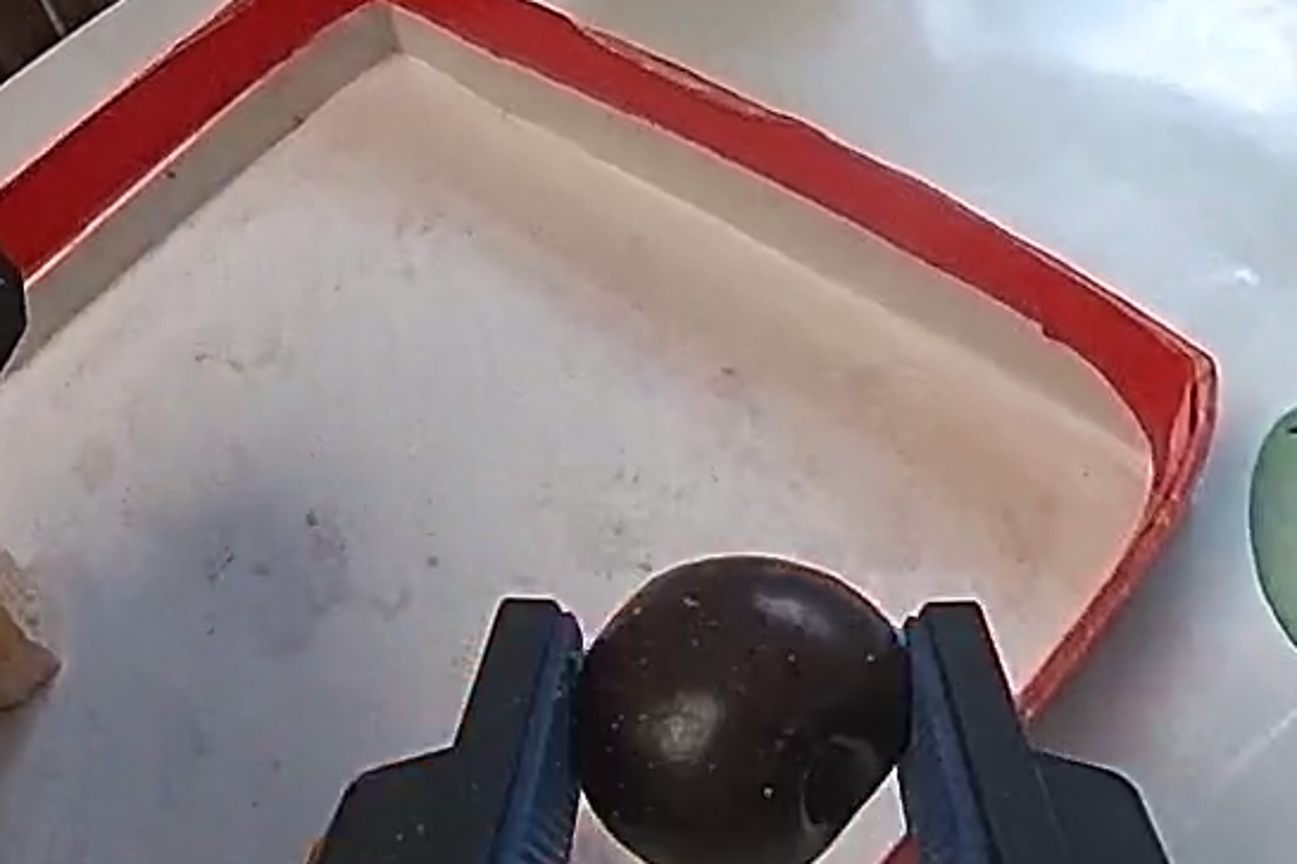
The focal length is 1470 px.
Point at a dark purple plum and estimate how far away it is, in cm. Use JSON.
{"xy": [741, 720], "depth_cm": 11.1}
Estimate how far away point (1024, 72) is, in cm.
28.6
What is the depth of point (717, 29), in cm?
31.0
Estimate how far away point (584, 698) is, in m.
0.116
